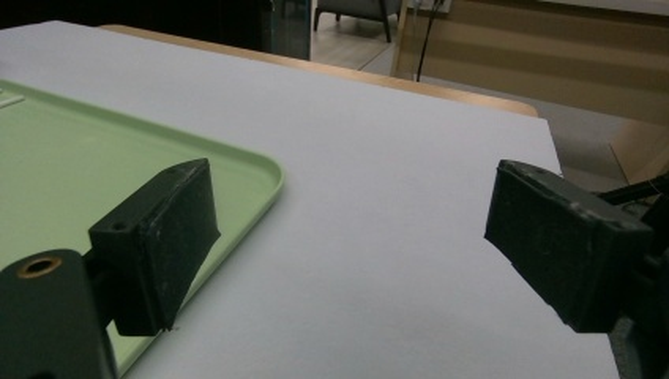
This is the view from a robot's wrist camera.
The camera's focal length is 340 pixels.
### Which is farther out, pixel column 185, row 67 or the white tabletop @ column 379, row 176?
pixel column 185, row 67

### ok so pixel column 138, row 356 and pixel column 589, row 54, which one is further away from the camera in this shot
pixel column 589, row 54

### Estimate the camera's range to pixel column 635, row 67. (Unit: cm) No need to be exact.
approximately 123 cm

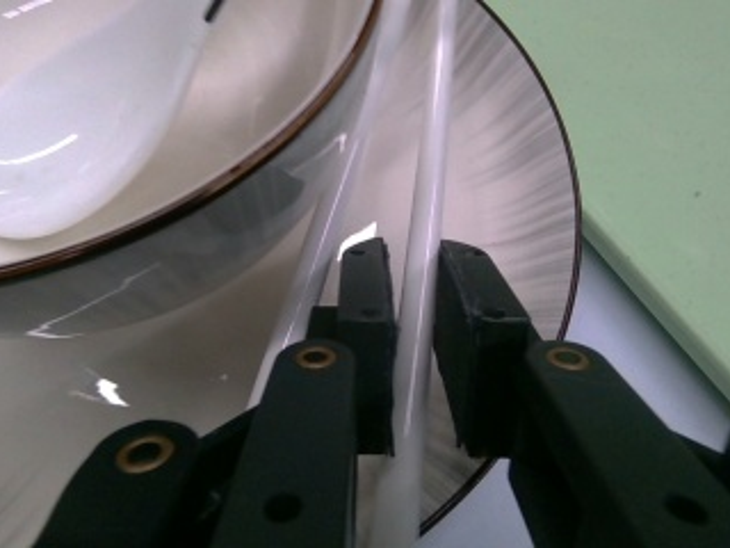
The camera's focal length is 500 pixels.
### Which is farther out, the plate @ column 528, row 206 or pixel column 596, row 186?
pixel column 596, row 186

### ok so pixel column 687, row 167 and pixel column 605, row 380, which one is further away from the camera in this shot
pixel column 687, row 167

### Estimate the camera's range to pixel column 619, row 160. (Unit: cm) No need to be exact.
approximately 16 cm

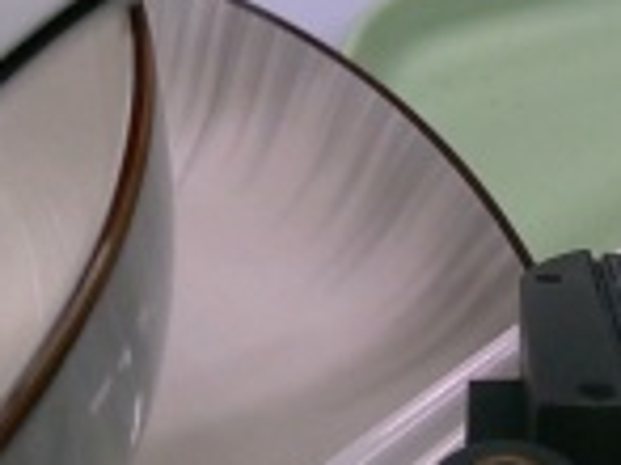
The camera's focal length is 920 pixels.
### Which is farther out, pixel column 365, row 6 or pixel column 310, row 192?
pixel column 365, row 6

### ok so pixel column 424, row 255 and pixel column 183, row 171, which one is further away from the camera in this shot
pixel column 183, row 171

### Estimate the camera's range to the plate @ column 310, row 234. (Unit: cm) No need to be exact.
approximately 15 cm

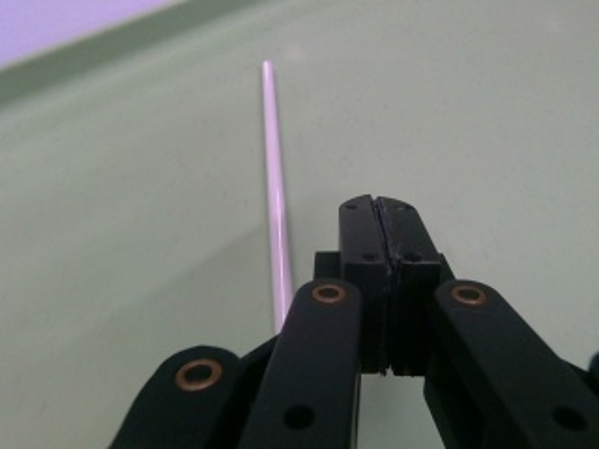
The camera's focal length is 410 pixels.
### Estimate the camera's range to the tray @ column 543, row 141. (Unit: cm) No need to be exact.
approximately 15 cm

